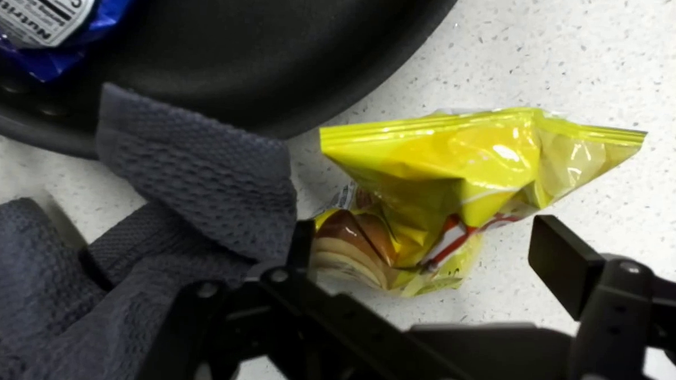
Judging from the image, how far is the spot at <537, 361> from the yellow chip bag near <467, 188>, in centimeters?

6.5

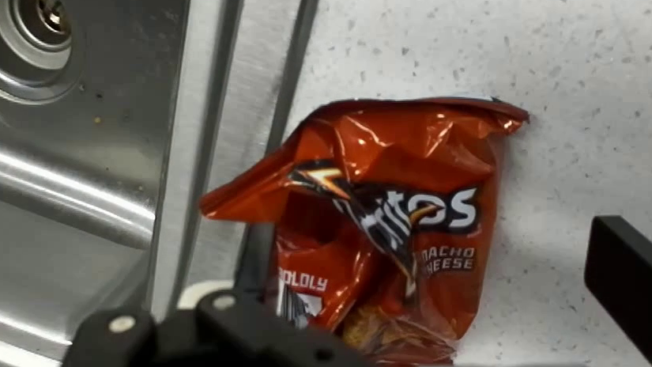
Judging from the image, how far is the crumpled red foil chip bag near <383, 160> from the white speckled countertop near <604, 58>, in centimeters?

8.9

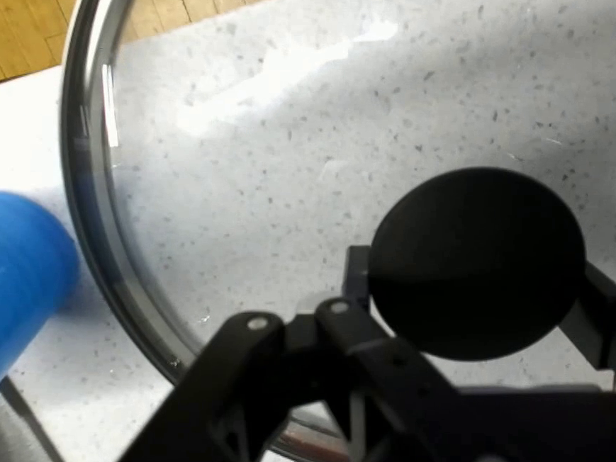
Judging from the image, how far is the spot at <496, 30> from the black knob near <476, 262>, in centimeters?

8.8

